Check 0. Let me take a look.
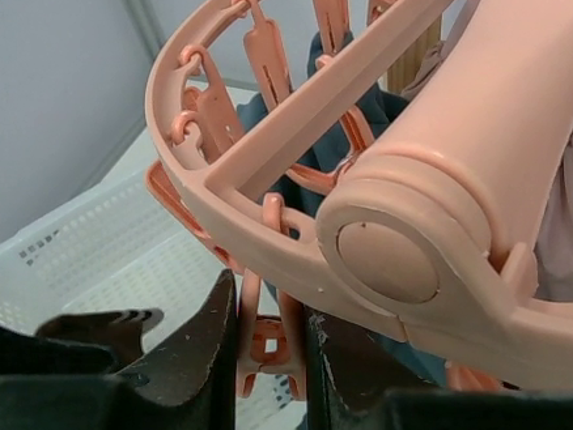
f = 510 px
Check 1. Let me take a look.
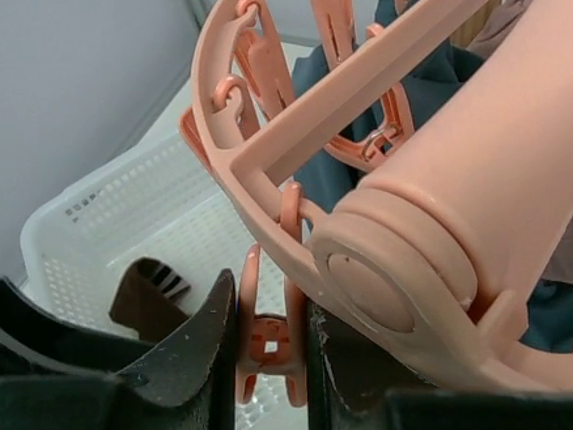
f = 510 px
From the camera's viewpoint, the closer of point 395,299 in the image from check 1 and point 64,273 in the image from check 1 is point 395,299 in the image from check 1.
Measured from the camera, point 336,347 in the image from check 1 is nine centimetres away.
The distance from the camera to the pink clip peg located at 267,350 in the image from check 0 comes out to twelve centimetres.
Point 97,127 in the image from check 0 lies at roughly eighty-one centimetres from the camera.
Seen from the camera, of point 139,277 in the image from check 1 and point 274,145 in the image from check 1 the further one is point 139,277 in the image from check 1.
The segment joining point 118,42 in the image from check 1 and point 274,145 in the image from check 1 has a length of seventy centimetres.
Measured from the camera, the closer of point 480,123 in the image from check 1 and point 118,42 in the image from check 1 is point 480,123 in the image from check 1.
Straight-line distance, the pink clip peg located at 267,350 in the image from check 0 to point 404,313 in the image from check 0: four centimetres.
